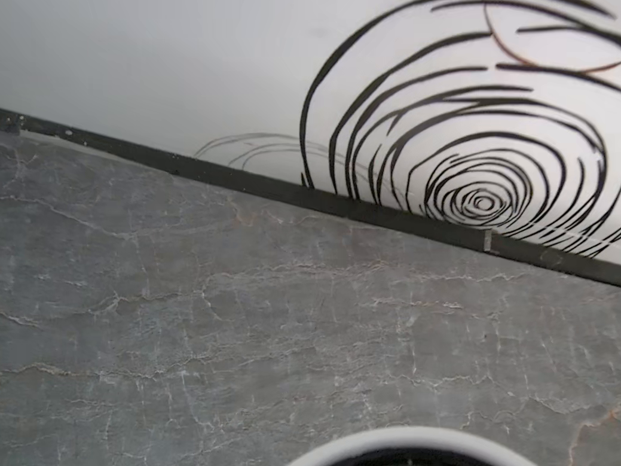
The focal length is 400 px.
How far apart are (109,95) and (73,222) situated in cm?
9.1

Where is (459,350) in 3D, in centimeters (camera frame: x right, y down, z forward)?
(12.0, 8.9, 29.9)

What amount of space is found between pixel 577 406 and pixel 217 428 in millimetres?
278

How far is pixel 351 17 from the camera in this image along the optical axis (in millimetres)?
248

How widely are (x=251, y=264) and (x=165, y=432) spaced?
120 mm

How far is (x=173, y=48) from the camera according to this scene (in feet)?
0.993

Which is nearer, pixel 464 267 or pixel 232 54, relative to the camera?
pixel 232 54

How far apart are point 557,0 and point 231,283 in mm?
268

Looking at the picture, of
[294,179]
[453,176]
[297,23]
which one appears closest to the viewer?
[297,23]

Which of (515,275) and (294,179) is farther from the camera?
(294,179)

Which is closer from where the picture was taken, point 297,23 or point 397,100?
point 297,23

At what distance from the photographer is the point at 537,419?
275 millimetres

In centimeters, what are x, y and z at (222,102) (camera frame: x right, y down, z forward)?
(-5.8, -8.6, 33.0)

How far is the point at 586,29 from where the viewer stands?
0.684ft

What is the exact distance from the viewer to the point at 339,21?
253 millimetres

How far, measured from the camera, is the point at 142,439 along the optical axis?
271 millimetres

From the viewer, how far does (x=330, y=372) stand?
0.953 ft

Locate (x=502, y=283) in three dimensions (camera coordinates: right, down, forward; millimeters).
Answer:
(170, 41, 327)

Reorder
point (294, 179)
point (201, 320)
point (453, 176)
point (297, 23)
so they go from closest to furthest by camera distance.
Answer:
1. point (297, 23)
2. point (201, 320)
3. point (453, 176)
4. point (294, 179)

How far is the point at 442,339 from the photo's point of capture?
0.303 meters

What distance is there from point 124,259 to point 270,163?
130mm

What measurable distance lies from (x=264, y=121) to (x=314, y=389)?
19.1cm

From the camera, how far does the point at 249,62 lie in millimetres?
295
